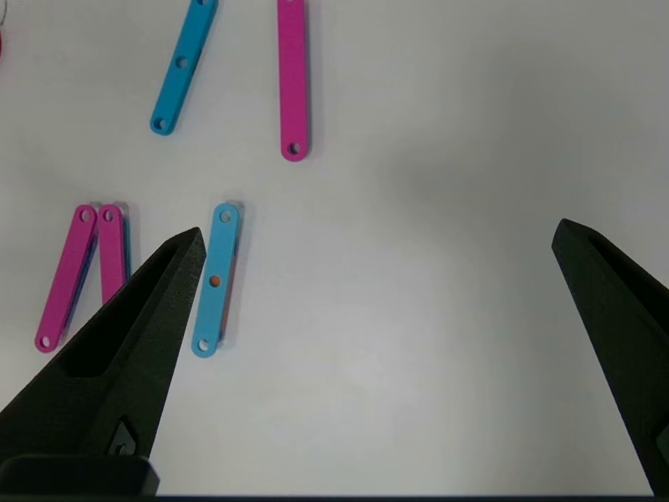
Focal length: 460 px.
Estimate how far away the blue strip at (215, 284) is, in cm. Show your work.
Actual size ≈ 11.9 cm
Edges: (204, 357), (229, 203)
Apparent size = √((229 - 204)² + (357 - 203)²) = 156 px
Depth = focal length × actual size / apparent size = 460 × 11.9 / 156 = 35.1 cm
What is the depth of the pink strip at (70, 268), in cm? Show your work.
Actual size ≈ 13.0 cm
Edges: (44, 352), (91, 205)
Apparent size = √((91 - 44)² + (352 - 205)²) = 154 px
Depth = focal length × actual size / apparent size = 460 × 13.0 / 154 = 38.8 cm
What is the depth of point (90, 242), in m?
0.369
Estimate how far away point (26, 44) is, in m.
0.386
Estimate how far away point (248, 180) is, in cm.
35.1
